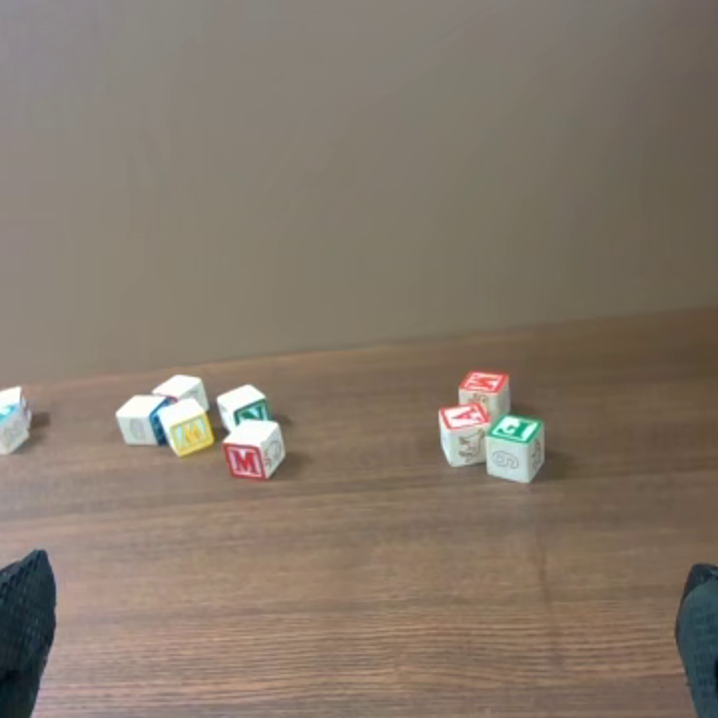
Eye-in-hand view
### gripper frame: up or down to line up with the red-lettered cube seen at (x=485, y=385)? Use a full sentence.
In the gripper's own frame, the vertical direction toward the red-lettered cube seen at (x=485, y=385) is down.

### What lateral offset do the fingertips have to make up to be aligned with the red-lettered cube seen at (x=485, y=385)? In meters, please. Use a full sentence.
Laterally, the red-lettered cube seen at (x=485, y=385) lies away from the gripper tips by 0.08 m to the right.

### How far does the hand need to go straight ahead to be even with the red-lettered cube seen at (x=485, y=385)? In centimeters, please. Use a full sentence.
Counting only the direction the gripper points, the red-lettered cube seen at (x=485, y=385) is ahead of the jaw tips by 35 cm.

